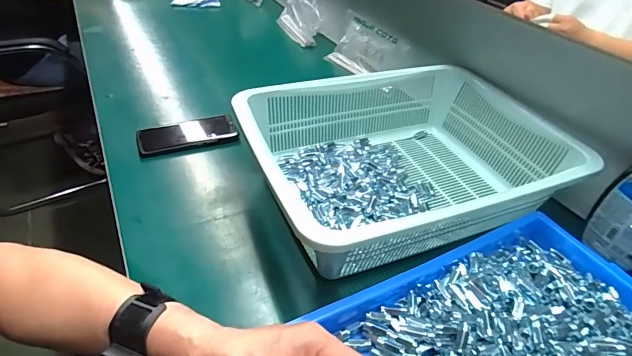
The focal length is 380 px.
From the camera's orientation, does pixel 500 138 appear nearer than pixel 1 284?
No

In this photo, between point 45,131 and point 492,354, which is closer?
point 492,354

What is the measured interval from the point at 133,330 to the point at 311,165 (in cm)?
35.2

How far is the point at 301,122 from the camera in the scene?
0.617 m

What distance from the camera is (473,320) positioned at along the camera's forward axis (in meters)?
0.390

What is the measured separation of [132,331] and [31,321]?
0.277ft

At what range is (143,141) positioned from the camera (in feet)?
2.052

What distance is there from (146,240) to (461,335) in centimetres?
38.5

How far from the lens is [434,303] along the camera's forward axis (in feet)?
1.345

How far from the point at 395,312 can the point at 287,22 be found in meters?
0.929

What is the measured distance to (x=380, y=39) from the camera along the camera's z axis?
0.837 meters

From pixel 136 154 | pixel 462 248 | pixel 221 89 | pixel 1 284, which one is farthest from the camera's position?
pixel 221 89

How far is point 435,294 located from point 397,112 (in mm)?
366

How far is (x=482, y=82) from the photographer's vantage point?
0.648 m

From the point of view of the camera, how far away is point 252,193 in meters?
0.550

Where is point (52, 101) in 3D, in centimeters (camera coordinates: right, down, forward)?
(-92.3, -26.7, 132.2)

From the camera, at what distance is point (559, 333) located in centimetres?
37.4

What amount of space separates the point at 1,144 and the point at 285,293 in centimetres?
187.9

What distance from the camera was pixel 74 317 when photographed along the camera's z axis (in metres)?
0.306

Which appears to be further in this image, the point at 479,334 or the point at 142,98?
the point at 142,98

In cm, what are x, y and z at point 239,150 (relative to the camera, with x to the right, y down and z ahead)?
(-13.3, -4.9, 66.0)

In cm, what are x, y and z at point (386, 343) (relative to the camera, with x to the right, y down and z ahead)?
(7.1, 16.6, 38.0)

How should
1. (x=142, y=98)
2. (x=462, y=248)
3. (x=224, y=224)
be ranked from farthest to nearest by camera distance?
(x=142, y=98), (x=224, y=224), (x=462, y=248)
